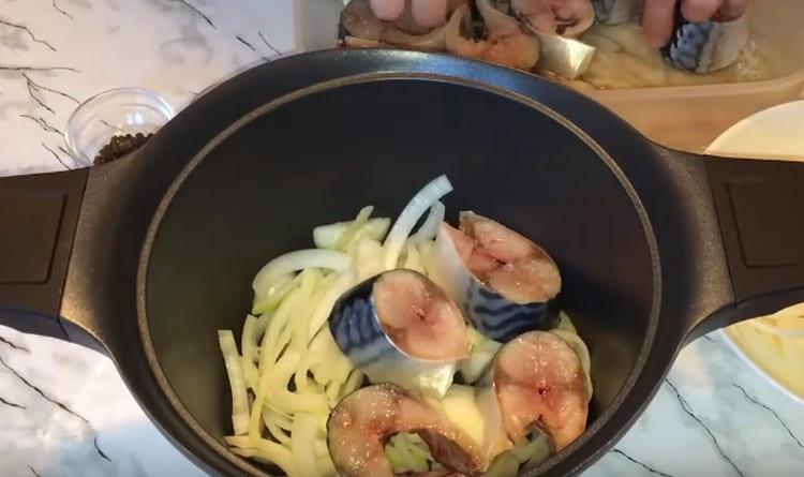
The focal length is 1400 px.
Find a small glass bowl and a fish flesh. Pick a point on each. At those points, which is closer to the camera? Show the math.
Small glass bowl: pixel (114, 119), depth ~ 86.8 cm
Fish flesh: pixel (401, 331), depth ~ 67.9 cm
Compare the depths: 67.9 < 86.8
Closer to the camera: fish flesh
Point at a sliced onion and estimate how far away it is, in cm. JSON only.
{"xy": [235, 382], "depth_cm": 70.4}
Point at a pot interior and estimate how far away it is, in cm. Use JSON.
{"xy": [387, 174], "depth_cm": 73.4}
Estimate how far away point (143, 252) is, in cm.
63.2
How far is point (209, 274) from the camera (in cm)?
69.7
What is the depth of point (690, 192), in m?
0.627
